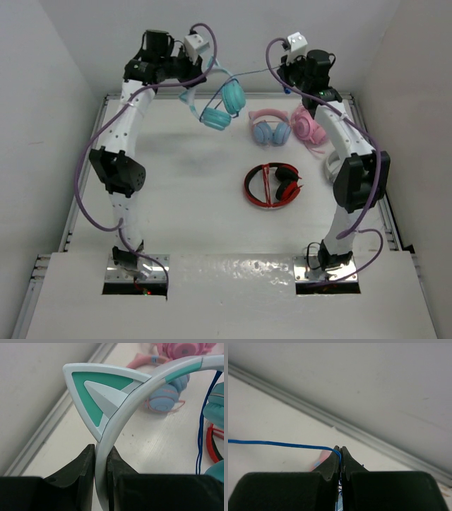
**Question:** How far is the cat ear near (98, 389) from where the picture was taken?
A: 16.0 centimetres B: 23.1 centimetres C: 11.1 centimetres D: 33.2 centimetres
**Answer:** C: 11.1 centimetres

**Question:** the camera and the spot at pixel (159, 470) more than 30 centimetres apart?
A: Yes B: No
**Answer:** A: Yes

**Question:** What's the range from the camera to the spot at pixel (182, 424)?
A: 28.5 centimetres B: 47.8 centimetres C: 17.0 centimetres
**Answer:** B: 47.8 centimetres

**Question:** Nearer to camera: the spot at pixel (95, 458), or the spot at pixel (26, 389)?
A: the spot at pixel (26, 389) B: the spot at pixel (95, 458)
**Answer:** B: the spot at pixel (95, 458)

